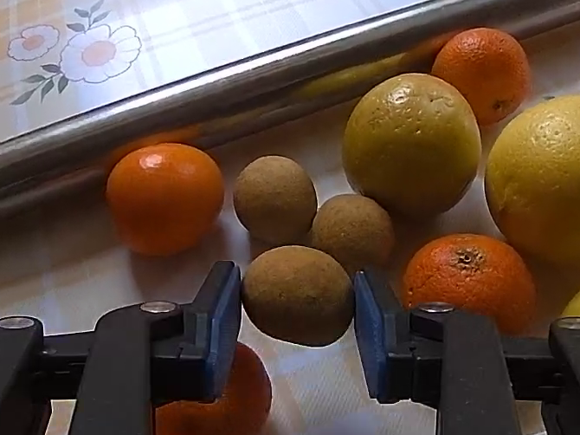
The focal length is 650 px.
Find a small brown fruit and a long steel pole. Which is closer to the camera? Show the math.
Small brown fruit: pixel (298, 295), depth ≈ 14.4 cm
Long steel pole: pixel (220, 94), depth ≈ 22.8 cm
Comparison: 14.4 < 22.8
Answer: small brown fruit
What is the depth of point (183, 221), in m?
0.201
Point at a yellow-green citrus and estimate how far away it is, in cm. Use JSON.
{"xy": [412, 144], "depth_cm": 19.6}
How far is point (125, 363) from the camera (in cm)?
8.5
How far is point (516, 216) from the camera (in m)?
0.181
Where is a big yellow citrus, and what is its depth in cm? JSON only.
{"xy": [575, 178], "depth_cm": 17.2}
